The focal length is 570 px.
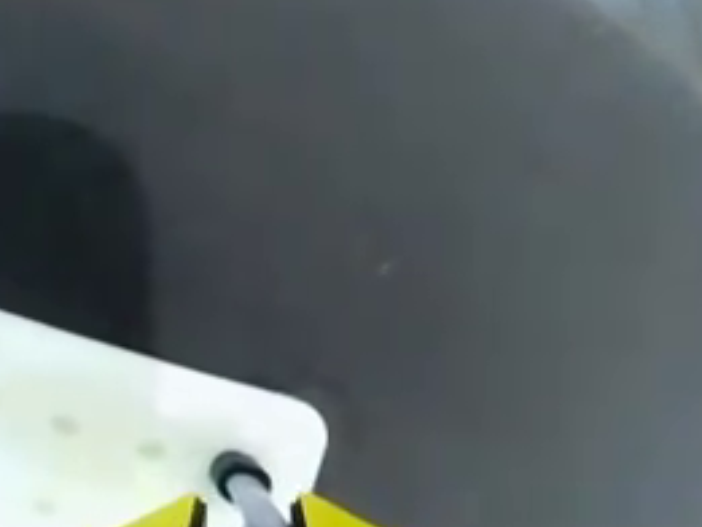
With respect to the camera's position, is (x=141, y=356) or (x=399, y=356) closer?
(x=141, y=356)

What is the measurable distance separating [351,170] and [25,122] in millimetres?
81

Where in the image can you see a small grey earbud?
(254, 520)

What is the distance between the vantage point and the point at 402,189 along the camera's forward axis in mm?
150

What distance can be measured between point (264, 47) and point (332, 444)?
0.102 meters

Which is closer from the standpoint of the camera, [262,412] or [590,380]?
[262,412]

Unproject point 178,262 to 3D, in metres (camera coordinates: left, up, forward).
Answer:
(0.039, 0.000, 0.125)

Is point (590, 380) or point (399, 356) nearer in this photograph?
point (399, 356)

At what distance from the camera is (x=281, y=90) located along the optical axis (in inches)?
5.48

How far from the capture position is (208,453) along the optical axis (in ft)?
0.385

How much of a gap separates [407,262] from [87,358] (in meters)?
0.082

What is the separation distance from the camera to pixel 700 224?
0.205 m

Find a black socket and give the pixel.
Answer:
[240, 466]

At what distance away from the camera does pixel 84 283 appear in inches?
4.56

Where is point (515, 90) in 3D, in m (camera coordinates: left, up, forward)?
(-0.053, 0.055, 0.170)

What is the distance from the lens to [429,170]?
0.154 metres

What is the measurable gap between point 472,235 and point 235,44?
0.081 meters

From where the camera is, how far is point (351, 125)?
0.146 m

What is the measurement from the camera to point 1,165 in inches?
4.34
